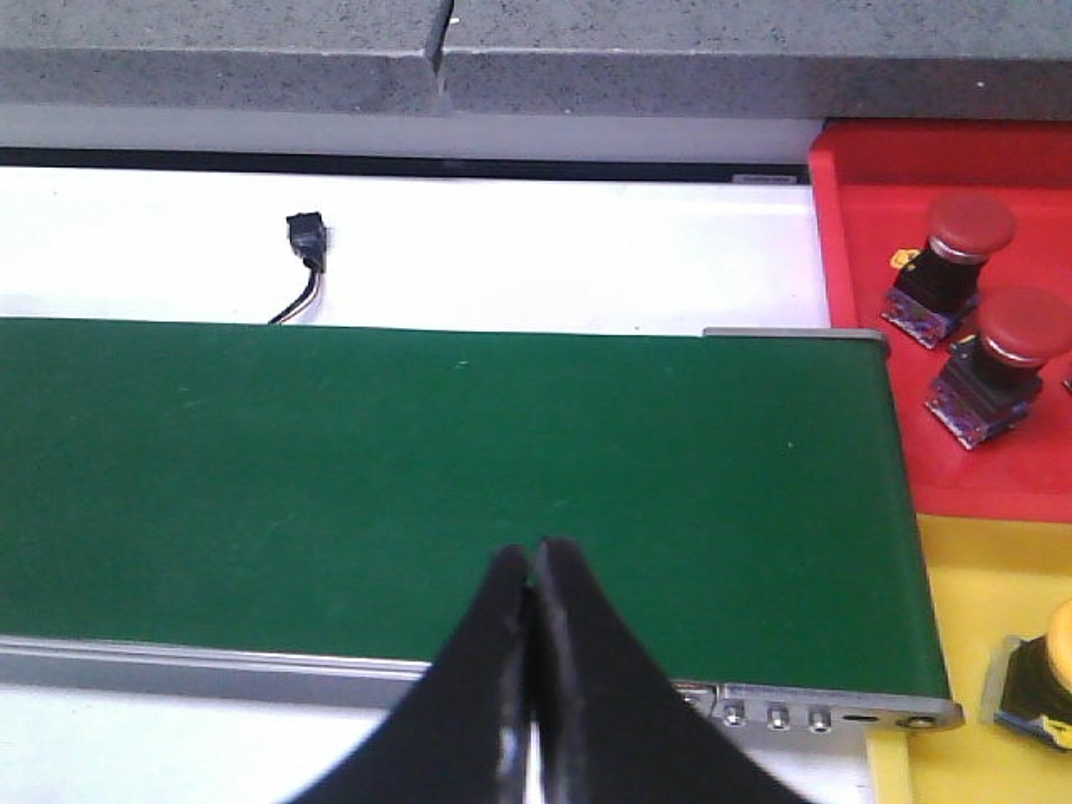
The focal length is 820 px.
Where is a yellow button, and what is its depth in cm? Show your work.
Pixel: (1059, 635)
Opposite edges: (1058, 608), (1058, 680)
Size in pixels = 680 - 608 = 72 px
Actual size ≈ 2.3 cm
Depth = focal length × actual size / size in pixels = 820 × 2.3 / 72 = 26.2 cm
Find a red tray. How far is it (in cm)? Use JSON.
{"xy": [880, 171], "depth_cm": 48.9}
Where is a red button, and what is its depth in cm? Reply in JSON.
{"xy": [968, 221], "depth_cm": 37.6}
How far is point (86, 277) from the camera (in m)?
0.501
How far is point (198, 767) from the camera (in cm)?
33.9
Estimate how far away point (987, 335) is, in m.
0.348
